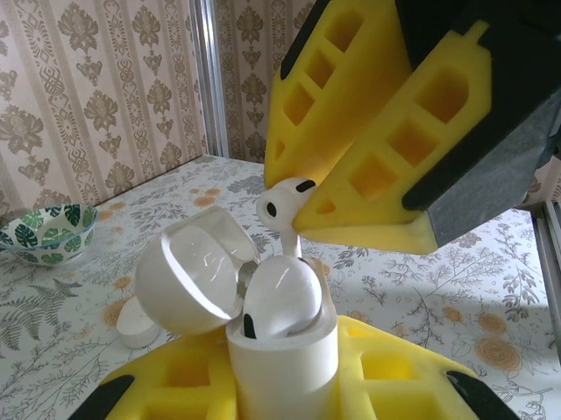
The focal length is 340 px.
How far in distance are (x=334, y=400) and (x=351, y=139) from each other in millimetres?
76

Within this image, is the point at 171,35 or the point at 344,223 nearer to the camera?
the point at 344,223

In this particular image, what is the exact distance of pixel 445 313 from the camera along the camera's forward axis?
1.246 feet

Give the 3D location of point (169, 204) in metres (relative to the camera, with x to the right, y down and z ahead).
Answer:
(-0.212, -0.012, 0.634)

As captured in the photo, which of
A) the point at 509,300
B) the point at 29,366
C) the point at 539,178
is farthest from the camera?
the point at 539,178

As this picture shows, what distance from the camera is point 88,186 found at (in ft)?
2.067

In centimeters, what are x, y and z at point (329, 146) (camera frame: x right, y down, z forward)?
(1.4, -2.0, 10.6)

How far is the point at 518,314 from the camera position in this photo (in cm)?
37.6

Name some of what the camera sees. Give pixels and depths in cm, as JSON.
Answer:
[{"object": "upright white charging case", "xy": [280, 372], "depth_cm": 5.6}]

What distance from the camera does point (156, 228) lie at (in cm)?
55.8

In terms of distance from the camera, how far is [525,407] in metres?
0.285

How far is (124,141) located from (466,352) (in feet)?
2.190

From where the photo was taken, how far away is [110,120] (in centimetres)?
64.3

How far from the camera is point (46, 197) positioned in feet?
1.867

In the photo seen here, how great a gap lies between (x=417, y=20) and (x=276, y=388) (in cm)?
9.3

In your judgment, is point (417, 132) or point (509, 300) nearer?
point (417, 132)

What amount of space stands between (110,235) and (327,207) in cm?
53.6

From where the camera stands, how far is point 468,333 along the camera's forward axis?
354 mm
